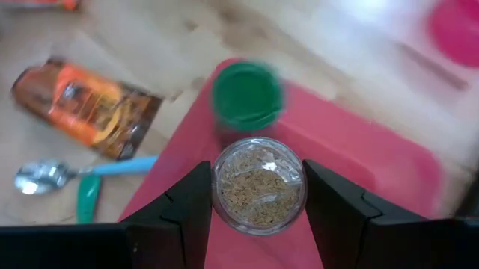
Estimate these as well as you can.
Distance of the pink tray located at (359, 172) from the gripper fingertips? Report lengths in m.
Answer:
0.169
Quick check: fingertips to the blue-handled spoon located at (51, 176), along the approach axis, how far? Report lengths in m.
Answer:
0.105
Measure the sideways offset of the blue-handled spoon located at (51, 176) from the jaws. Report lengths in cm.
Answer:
left: 18.9
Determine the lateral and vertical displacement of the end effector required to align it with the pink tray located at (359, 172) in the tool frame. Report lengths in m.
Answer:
right: 0.108 and down: 0.064
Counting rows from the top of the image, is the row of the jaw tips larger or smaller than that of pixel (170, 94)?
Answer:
larger
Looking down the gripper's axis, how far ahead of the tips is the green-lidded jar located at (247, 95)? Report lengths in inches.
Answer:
1.8
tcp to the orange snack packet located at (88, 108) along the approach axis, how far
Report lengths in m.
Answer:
0.140
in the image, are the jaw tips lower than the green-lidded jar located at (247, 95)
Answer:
yes
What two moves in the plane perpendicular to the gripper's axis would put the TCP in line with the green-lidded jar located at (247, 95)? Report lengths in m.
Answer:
left: 0.005 and up: 0.026
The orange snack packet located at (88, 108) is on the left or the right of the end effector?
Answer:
left
